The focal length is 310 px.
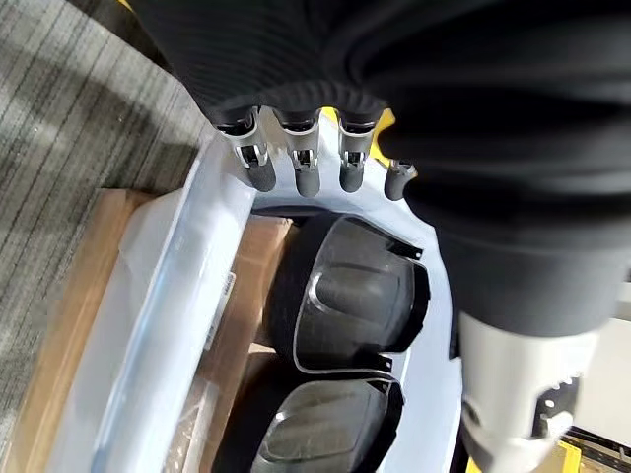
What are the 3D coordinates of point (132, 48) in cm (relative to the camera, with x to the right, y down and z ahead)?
(-30.3, -33.0, 49.4)

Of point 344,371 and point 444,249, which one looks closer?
point 444,249

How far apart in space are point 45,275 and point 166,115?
31.2 cm

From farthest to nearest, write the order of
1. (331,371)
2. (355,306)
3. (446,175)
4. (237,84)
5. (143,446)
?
1. (355,306)
2. (331,371)
3. (143,446)
4. (237,84)
5. (446,175)

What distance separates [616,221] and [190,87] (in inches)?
3.83

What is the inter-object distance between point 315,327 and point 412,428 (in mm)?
241

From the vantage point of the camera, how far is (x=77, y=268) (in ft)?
1.34

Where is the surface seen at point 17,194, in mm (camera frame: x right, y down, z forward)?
(-405, -80, 408)

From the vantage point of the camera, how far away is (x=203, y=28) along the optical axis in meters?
0.06

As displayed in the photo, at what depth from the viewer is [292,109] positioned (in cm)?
9.1

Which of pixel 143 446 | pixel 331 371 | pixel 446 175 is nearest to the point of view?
pixel 446 175

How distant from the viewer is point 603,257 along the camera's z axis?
0.05 m

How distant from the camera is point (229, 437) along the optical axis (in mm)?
222

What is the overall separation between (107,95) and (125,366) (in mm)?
512

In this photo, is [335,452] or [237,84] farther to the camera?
[335,452]

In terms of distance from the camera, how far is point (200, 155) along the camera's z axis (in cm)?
14.9

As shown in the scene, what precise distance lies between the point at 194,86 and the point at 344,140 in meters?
0.07

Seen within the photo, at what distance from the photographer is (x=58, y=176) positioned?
1.440 ft

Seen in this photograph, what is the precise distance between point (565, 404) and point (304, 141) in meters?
0.12

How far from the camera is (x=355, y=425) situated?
1.080 ft

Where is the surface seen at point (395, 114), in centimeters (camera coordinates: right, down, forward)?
(1.5, -2.9, 6.4)

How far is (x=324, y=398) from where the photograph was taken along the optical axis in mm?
289

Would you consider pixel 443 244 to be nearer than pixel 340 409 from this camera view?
Yes
